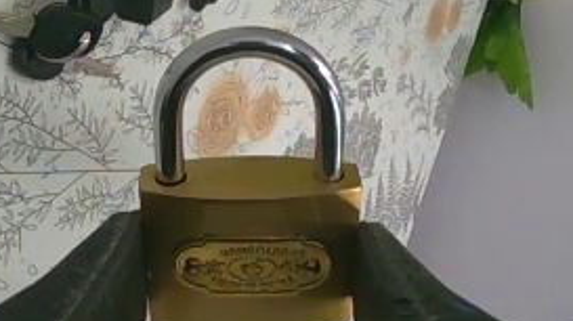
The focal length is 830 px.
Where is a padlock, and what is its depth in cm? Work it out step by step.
Pixel: (246, 233)
Edge pixels: (141, 188), (357, 176)
Size in pixels = sqrt((357 - 141)^2 + (188 - 176)^2) = 216 px
Real size ≈ 3.6 cm
Depth = focal length * real size / size in pixels = 830 * 3.6 / 216 = 13.8 cm
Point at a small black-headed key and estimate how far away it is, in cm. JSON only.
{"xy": [59, 34], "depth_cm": 27.4}
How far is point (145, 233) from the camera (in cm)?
13.8
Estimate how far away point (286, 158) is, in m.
0.14
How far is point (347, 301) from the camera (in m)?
0.14
